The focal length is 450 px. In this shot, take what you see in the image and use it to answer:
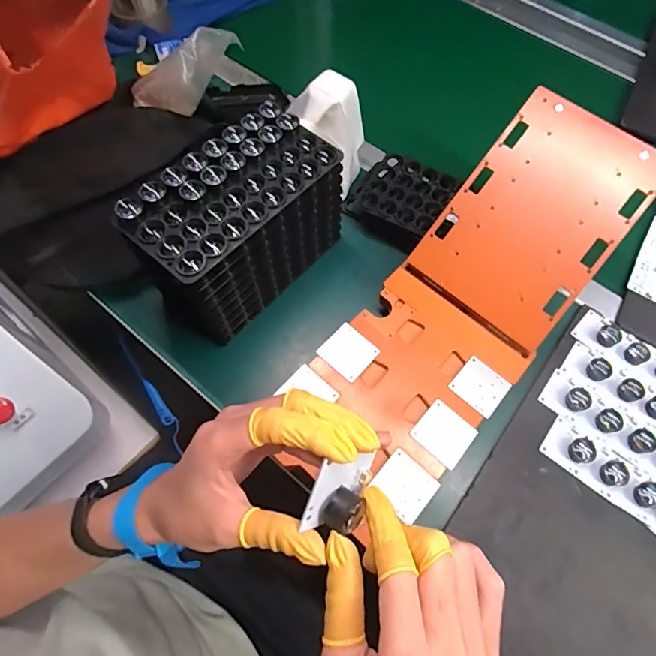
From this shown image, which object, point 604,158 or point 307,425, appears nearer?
point 307,425

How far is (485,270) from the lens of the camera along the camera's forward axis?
452 millimetres

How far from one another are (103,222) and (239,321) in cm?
20.7

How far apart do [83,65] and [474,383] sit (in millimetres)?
635

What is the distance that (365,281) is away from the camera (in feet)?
1.798

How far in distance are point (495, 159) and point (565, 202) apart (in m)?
0.084

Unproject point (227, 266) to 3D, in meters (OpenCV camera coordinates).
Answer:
(-0.085, -0.055, 0.396)

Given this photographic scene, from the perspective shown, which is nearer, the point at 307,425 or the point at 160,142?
the point at 307,425

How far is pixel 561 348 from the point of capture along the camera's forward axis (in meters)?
0.477

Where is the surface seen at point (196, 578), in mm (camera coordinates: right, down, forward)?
(-148, 285, 565)

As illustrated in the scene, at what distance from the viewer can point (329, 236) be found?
52.7cm

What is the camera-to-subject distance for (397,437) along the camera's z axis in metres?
0.420

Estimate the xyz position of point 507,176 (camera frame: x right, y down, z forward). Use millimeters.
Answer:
(190, -161, 447)

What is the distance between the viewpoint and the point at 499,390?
434mm

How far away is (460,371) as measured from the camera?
444mm

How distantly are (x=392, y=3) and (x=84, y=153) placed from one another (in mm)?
645

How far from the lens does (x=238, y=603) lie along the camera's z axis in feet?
1.867

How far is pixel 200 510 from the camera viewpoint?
268 mm

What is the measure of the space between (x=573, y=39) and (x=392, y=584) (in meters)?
0.876

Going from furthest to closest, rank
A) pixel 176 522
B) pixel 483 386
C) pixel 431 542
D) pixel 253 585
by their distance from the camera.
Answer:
1. pixel 253 585
2. pixel 483 386
3. pixel 176 522
4. pixel 431 542

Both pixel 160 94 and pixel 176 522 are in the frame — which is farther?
pixel 160 94

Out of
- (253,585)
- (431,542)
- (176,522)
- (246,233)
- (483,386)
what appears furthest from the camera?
(253,585)

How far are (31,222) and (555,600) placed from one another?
642 millimetres
